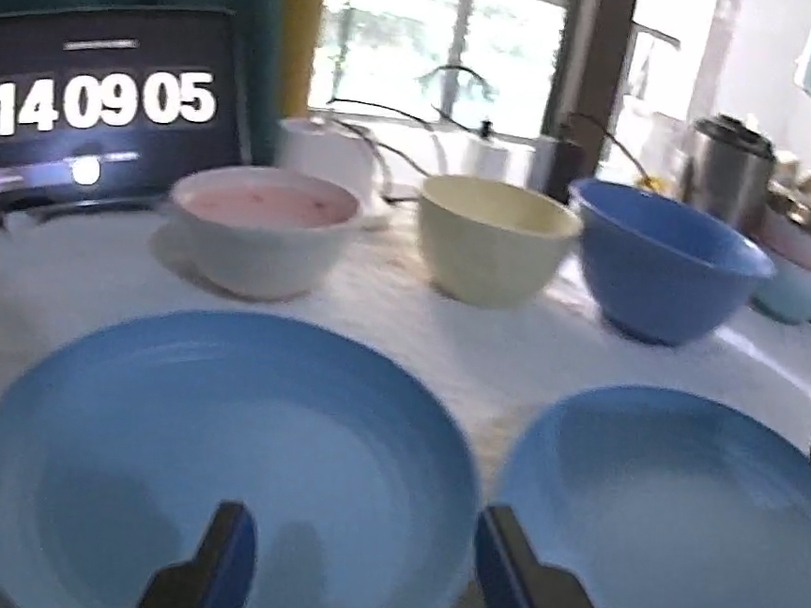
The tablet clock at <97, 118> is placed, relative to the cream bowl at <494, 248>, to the left in this shot.
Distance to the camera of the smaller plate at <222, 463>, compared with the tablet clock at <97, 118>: closer.
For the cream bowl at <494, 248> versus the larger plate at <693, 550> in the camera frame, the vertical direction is up.
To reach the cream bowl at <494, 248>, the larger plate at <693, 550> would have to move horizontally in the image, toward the left.
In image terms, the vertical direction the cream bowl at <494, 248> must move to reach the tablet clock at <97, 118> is up.
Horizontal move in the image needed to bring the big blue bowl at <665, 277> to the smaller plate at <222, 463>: left.
